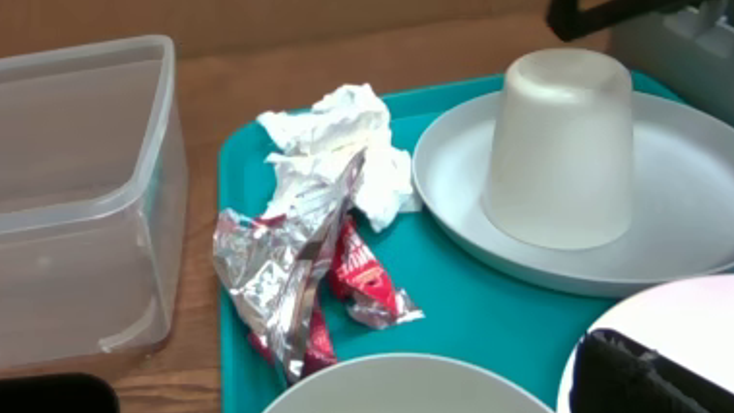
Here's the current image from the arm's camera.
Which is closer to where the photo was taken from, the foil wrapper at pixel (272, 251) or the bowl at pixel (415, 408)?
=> Pretty sure it's the bowl.
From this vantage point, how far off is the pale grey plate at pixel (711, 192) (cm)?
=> It's about 34.3 centimetres away.
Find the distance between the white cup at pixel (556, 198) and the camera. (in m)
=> About 0.308 metres.
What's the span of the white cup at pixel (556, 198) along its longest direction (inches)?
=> Best guess, 4.0 inches.
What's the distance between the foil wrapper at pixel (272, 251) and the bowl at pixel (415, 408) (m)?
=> roughly 0.095 metres
